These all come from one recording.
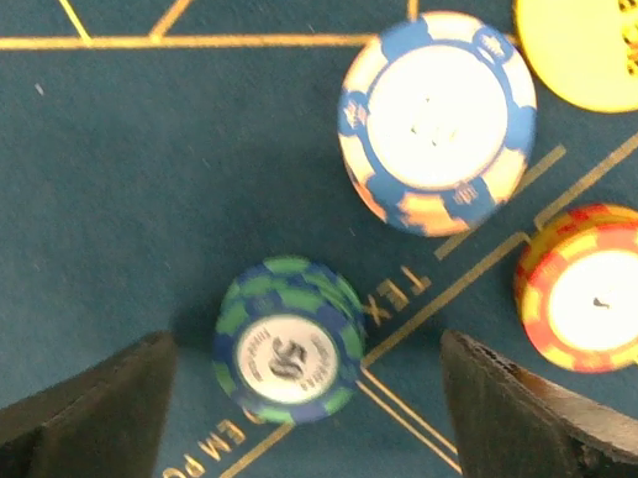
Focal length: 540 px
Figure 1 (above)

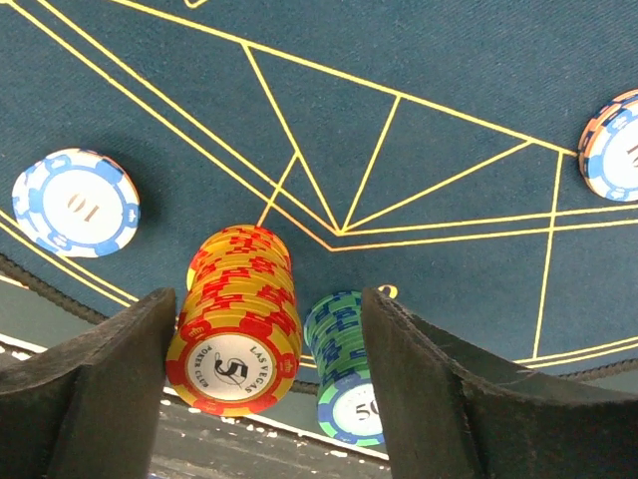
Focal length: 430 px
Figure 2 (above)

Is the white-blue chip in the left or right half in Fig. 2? left
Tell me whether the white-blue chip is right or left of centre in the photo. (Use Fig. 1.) right
